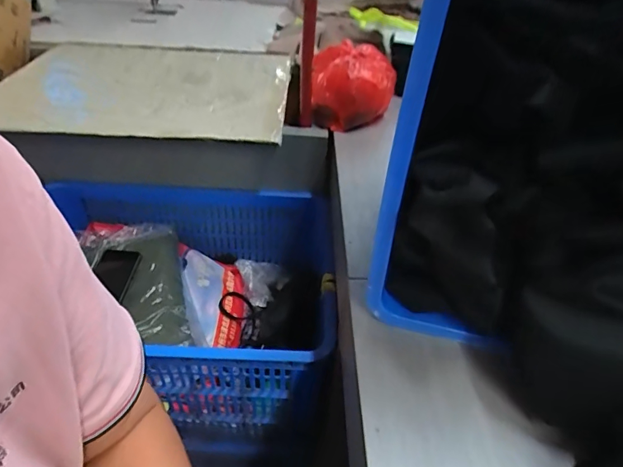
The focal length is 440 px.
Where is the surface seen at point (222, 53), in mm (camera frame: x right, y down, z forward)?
(-214, -434, 1055)

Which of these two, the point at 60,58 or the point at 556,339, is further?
the point at 60,58

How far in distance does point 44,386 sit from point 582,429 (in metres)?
0.422

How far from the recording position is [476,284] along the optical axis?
1.280 ft

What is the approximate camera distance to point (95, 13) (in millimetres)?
1356

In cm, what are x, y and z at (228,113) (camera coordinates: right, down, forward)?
(-16.4, -23.8, 86.4)

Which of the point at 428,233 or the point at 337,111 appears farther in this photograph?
the point at 337,111

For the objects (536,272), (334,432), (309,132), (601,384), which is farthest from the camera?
(309,132)

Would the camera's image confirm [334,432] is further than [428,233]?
Yes

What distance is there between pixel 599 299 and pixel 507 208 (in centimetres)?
11.7

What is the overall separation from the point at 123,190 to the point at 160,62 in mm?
350

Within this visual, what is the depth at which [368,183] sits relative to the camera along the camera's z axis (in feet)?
2.304

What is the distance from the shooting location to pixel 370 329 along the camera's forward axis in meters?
0.508

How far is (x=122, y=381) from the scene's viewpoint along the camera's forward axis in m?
0.291

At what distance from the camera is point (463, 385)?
453 millimetres

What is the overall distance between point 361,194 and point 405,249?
263 mm

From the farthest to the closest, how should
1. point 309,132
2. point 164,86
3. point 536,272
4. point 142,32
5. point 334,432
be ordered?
point 142,32 → point 164,86 → point 309,132 → point 334,432 → point 536,272

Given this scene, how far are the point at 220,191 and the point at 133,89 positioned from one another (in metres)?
0.288

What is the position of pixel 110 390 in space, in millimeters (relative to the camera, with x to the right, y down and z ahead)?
(-129, 101, 281)

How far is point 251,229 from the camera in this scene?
3.167 ft

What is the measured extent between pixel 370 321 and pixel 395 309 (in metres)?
0.035

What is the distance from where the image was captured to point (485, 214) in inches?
14.10

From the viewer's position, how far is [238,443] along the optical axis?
811mm
